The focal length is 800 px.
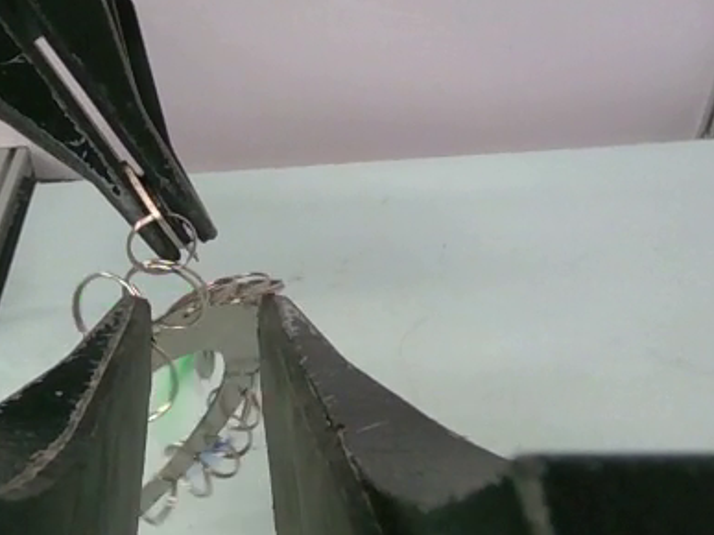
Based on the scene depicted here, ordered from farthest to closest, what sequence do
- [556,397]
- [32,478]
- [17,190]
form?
[17,190], [556,397], [32,478]

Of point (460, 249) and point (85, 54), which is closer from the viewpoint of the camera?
point (85, 54)

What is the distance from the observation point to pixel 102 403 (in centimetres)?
8.8

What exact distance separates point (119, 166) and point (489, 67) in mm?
694

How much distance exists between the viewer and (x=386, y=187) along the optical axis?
2.475ft

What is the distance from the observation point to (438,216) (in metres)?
0.721

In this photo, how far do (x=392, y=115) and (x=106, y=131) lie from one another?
68.0 cm

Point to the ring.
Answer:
(216, 388)

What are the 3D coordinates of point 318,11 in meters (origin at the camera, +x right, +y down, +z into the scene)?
(-0.039, -0.247, 0.758)

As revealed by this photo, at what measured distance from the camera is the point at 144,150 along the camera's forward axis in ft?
0.609

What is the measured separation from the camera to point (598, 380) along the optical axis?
0.575m

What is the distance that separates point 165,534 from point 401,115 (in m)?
0.525

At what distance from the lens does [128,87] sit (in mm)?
179

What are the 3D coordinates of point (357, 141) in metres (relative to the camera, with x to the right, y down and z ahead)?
(-0.004, -0.135, 0.857)

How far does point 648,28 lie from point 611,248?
0.270m

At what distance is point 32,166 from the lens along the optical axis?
2.605ft

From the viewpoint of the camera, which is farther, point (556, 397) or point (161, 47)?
point (161, 47)

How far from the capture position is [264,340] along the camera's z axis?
129 mm
